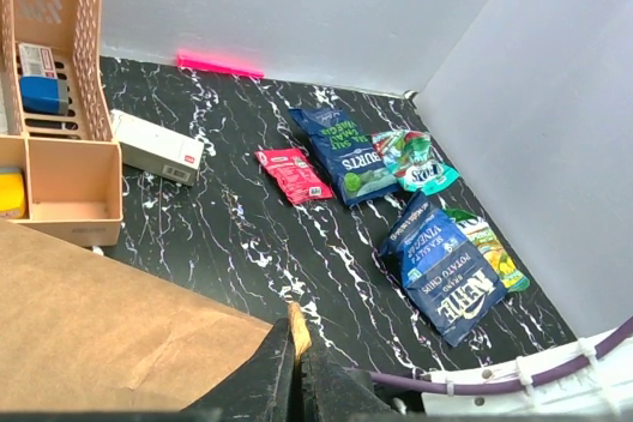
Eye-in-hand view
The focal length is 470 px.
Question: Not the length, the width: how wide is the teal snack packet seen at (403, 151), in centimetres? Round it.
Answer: 8 centimetres.

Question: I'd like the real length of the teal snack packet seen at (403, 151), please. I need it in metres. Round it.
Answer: 0.14 metres.

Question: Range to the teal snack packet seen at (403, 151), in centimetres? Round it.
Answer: 82 centimetres.

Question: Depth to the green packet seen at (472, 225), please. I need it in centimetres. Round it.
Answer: 76 centimetres.

